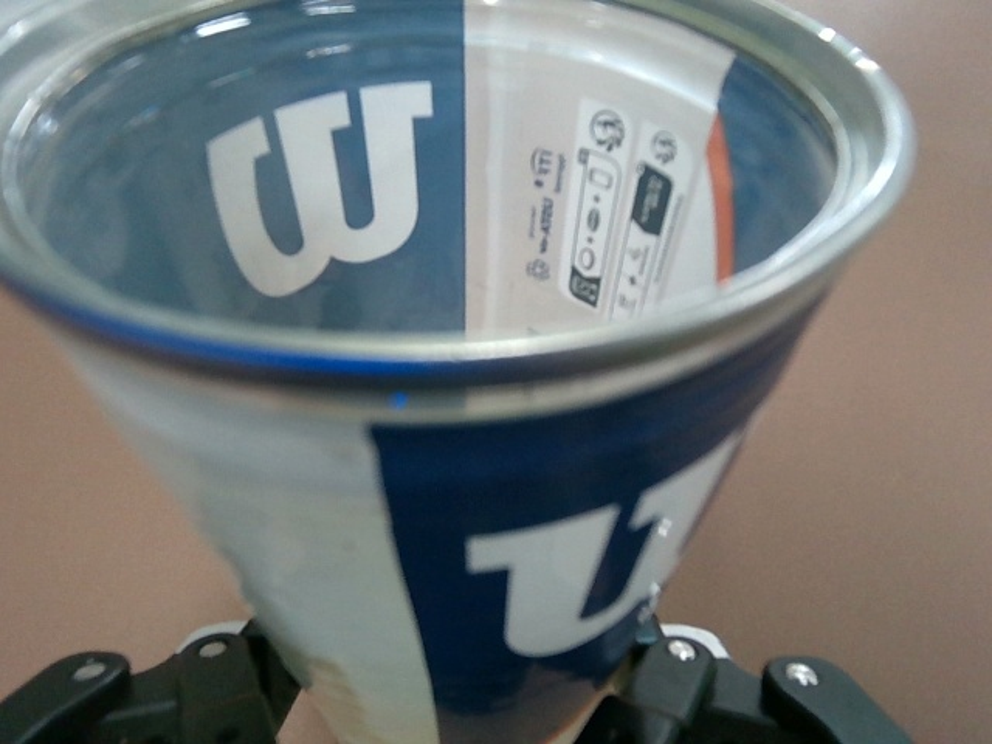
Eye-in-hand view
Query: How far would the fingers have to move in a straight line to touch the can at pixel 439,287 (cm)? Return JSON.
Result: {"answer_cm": 8.9}
